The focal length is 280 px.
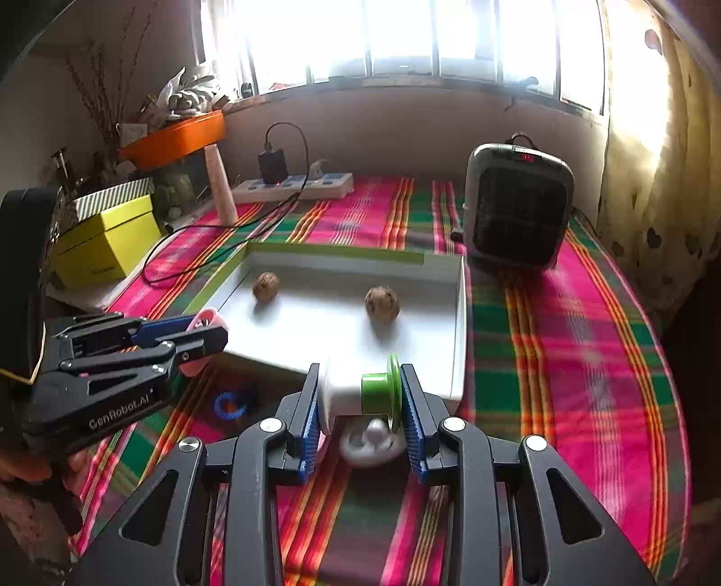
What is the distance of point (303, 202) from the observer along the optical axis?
460mm

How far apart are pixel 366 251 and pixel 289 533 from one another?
0.248 m

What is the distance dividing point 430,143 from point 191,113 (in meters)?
0.505

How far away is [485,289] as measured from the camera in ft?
0.862

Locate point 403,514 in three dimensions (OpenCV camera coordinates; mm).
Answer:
(26, 127, 129)

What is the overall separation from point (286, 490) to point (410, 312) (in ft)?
0.585

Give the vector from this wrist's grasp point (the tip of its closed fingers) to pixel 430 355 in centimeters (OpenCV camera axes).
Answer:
(5.5, 0.5, 8.2)

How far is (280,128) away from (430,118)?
0.336 metres

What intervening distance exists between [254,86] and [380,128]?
342 mm

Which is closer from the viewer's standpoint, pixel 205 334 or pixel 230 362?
pixel 205 334

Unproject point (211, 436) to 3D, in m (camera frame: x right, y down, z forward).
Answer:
(-0.113, 0.102, 0.172)

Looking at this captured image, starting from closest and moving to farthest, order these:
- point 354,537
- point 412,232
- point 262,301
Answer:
point 354,537 < point 262,301 < point 412,232

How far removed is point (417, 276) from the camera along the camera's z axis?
274 mm

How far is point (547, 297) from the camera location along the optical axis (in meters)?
0.246

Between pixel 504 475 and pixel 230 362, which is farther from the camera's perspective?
pixel 230 362

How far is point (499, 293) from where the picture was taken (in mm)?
256

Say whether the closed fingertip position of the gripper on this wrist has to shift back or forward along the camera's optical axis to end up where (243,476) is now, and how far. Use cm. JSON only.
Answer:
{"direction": "back", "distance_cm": 7.4}

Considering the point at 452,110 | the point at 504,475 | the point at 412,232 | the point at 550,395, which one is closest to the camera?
the point at 504,475

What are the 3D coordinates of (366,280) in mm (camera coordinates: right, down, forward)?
(7, -23, 282)

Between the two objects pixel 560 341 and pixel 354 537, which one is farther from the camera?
pixel 560 341

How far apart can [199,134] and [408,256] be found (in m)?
0.535

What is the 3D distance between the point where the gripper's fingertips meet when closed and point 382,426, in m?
0.043

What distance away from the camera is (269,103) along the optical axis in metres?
0.500

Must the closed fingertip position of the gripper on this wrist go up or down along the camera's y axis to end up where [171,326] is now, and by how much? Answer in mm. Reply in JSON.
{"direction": "up", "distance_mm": 20}

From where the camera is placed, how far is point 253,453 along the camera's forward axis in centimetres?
6.5

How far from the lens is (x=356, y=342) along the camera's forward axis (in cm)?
22.8

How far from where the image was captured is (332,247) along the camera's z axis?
278 mm
